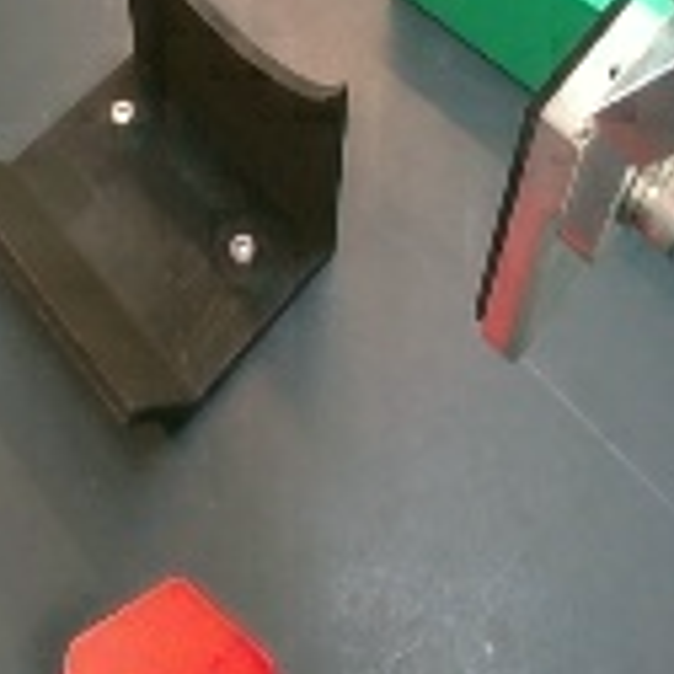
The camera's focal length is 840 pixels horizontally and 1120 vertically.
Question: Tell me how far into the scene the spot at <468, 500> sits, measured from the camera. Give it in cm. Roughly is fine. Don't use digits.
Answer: Thirty-one centimetres

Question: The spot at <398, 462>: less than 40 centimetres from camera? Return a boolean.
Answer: True

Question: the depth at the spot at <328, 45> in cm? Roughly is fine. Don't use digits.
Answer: Thirty-nine centimetres

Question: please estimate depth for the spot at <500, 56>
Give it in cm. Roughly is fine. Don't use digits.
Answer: Thirty-eight centimetres

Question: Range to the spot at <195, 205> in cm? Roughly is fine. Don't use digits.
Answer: Thirty-four centimetres

